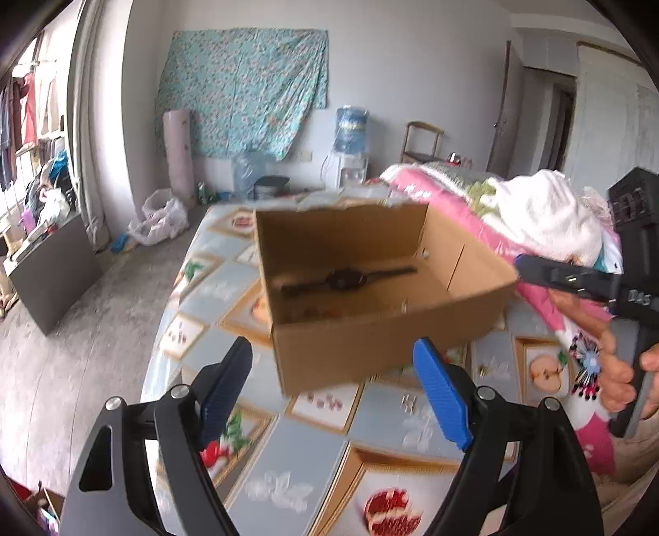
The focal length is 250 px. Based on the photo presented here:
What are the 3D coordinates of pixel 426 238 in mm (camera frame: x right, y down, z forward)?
(177, -72, 437)

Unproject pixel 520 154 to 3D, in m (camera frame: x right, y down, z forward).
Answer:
(2.495, -1.606, 2.312)

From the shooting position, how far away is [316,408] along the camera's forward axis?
0.783 ft

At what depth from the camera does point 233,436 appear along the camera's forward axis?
20.3 cm

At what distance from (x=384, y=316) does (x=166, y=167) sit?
81.21 inches

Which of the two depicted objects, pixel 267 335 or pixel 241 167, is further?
pixel 241 167

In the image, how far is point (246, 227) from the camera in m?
0.531

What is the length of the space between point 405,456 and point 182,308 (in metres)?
0.347

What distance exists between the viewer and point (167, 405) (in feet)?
0.198

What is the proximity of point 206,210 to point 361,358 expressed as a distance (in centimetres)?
185.1

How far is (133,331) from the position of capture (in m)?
0.799

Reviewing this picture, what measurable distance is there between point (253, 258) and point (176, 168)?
1.628 metres

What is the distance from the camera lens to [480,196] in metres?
0.662

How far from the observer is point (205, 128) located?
1.546 metres

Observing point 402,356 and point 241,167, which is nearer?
point 402,356

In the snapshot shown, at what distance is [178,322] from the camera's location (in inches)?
12.13
